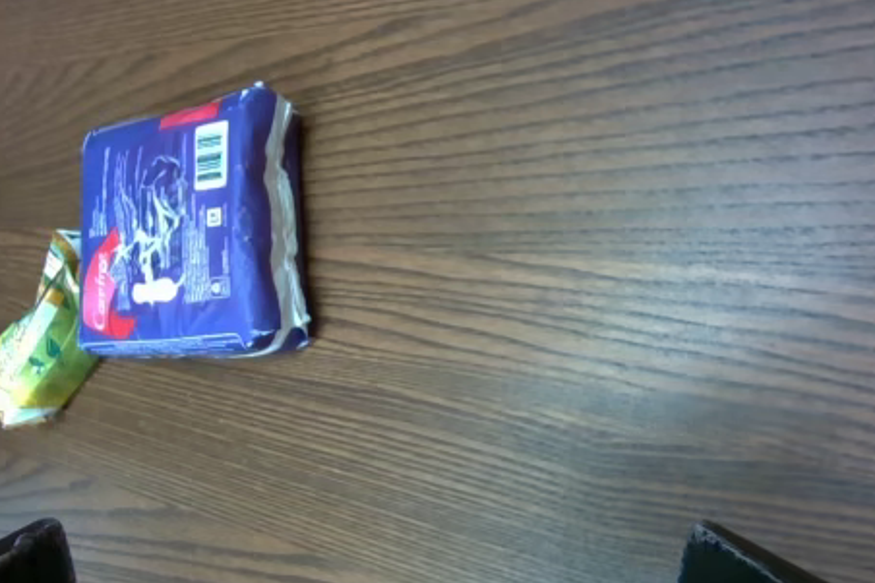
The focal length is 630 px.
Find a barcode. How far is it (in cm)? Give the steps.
Location: (211, 132)
Endpoints: (211, 122), (211, 188)
Apparent size = 188 − 122 = 66 px
Real size ≈ 3.3 cm
Depth = focal length × real size / apparent size = 630 × 3.3 / 66 = 31.5 cm
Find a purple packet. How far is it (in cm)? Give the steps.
Location: (190, 173)
Endpoints: (194, 109), (194, 355)
Apparent size = 355 − 109 = 246 px
Real size ≈ 12.2 cm
Depth = focal length × real size / apparent size = 630 × 12.2 / 246 = 31.2 cm
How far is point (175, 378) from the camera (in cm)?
38.4
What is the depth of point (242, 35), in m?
0.375
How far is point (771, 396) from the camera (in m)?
0.240
